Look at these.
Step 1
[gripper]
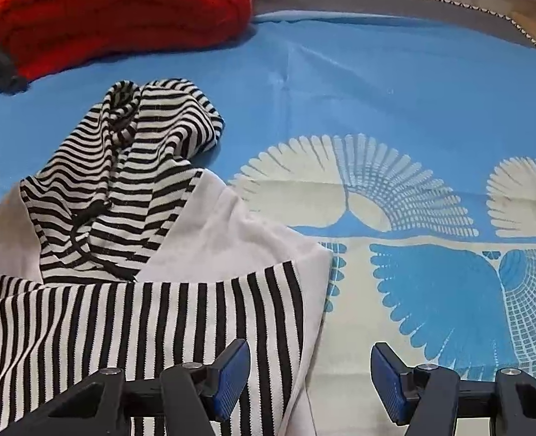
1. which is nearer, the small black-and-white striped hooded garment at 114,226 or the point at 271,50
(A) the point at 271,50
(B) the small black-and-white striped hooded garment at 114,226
(B)
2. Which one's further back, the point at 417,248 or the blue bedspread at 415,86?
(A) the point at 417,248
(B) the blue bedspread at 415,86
(B)
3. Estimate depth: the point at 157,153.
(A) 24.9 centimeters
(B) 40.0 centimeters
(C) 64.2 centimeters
(B)
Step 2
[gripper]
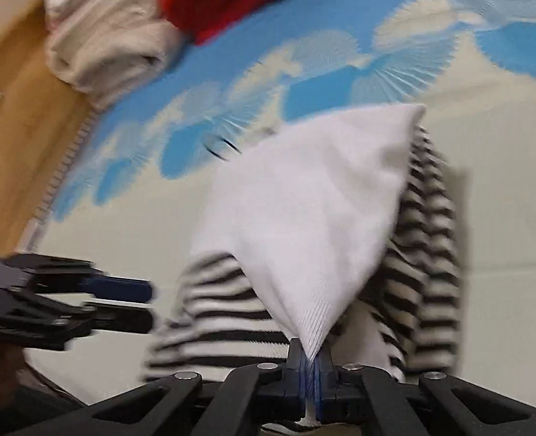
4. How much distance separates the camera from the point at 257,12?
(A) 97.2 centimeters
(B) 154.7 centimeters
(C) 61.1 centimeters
(A)
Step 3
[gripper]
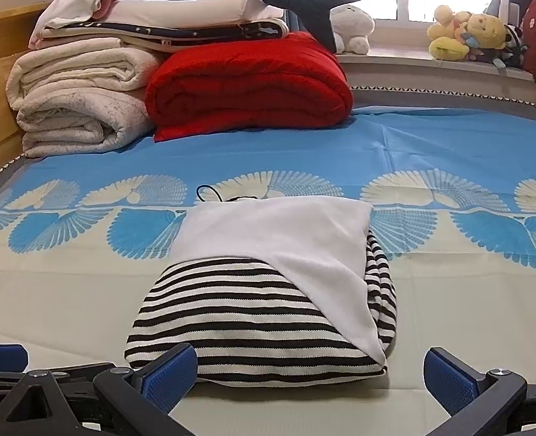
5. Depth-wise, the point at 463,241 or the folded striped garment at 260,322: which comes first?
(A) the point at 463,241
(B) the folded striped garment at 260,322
(B)
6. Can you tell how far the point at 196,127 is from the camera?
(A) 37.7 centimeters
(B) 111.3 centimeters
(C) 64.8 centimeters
(B)
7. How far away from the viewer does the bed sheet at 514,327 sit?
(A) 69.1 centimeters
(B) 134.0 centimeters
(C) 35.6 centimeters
(C)
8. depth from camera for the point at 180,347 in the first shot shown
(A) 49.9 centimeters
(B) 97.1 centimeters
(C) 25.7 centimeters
(C)
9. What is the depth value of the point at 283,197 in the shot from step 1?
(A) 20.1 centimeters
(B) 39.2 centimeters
(B)
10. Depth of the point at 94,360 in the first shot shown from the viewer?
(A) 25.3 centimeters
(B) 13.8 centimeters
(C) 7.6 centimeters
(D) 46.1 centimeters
(A)
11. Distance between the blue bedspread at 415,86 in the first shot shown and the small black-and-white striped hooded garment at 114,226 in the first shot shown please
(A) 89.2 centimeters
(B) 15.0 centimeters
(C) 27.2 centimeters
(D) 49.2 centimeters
(D)
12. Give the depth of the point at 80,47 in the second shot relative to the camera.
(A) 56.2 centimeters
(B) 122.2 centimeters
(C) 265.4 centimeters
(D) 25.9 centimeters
(B)
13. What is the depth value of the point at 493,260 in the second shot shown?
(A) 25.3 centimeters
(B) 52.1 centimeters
(A)
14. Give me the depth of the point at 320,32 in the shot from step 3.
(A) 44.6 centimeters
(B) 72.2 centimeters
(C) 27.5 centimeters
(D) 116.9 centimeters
(D)
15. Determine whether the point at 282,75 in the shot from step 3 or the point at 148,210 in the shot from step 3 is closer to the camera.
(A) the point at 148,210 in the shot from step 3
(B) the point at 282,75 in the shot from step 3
(A)
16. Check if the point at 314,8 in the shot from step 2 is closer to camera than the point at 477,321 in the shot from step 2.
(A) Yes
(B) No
(B)
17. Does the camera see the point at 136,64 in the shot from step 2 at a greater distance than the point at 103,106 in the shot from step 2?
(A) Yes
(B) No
(B)
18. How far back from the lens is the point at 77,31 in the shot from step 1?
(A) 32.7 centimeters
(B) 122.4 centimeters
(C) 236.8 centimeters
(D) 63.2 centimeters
(D)
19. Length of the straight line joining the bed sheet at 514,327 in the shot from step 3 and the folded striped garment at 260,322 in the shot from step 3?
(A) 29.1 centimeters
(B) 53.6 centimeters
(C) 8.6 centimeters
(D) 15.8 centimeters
(A)
